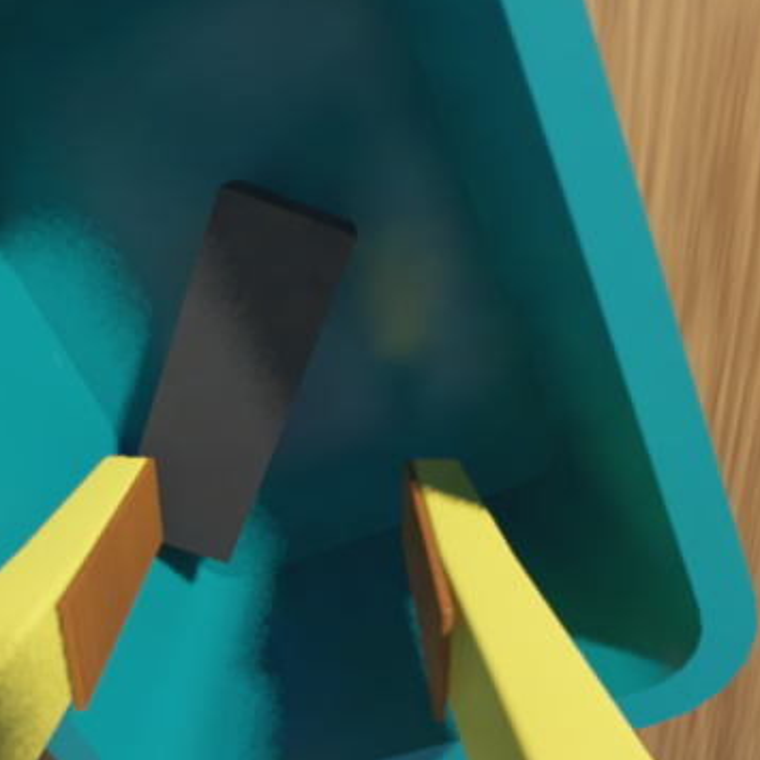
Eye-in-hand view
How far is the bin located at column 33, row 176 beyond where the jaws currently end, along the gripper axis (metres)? About 0.018 m, forward only.
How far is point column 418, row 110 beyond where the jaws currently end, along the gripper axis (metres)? About 0.017 m, forward only.
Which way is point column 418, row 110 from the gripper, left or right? Right, that's it.
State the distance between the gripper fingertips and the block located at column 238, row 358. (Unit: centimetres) Something like 2.7 cm.
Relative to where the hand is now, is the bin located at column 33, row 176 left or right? Left, judging by the image.
